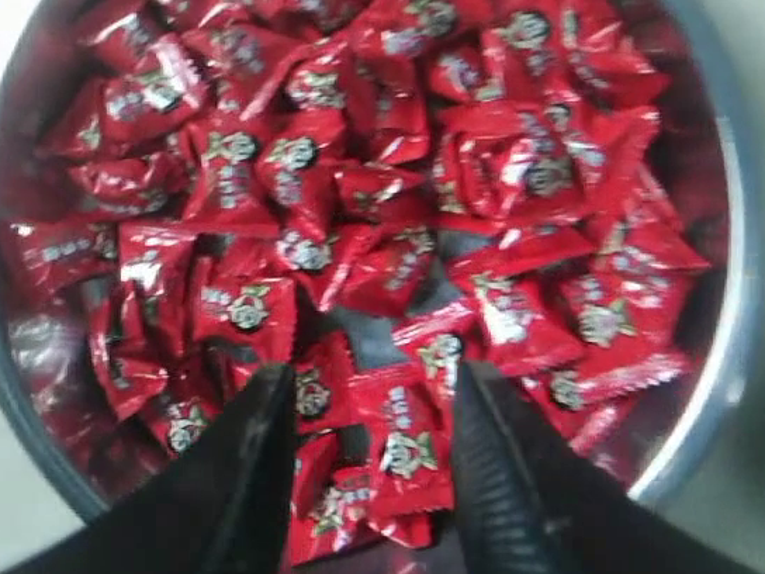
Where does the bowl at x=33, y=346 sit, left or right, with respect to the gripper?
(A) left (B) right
A
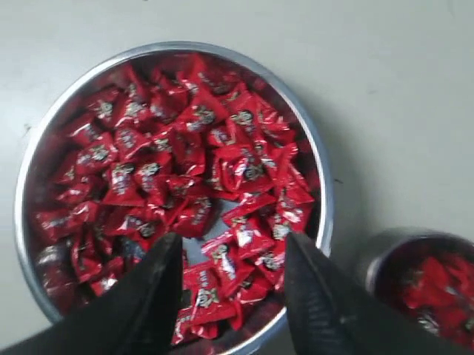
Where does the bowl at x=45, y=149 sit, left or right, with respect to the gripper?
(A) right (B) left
B
